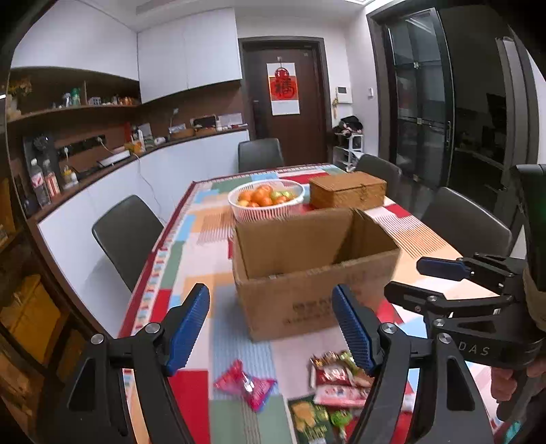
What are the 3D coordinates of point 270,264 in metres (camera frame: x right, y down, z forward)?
(-0.001, 0.063, 0.407)

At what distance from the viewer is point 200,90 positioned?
175.1cm

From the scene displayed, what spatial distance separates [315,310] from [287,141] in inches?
95.16

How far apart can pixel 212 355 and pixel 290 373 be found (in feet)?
0.432

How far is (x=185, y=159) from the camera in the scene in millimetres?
1845

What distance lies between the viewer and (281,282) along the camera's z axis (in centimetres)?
24.1

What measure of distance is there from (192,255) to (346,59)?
2.647m

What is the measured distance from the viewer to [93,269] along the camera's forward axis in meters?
0.748

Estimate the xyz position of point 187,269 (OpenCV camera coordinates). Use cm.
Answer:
(-21.1, 9.3, 49.6)

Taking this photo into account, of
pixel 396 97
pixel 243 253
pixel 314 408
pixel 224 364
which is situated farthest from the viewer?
pixel 396 97

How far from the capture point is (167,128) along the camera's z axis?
1889 millimetres

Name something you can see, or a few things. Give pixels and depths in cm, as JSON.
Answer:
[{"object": "lidded wicker box", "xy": [347, 191], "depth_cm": 61.0}, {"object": "red-pink packet", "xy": [246, 382], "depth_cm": 23.5}, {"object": "open cardboard box", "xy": [307, 290], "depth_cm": 25.5}]

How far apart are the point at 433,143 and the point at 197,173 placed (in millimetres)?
2138

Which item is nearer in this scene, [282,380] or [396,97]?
[282,380]

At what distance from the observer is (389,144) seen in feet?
5.513

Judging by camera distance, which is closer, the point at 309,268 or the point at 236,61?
the point at 309,268

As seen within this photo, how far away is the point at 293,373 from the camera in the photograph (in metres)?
0.263

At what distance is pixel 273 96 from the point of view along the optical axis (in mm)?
2065
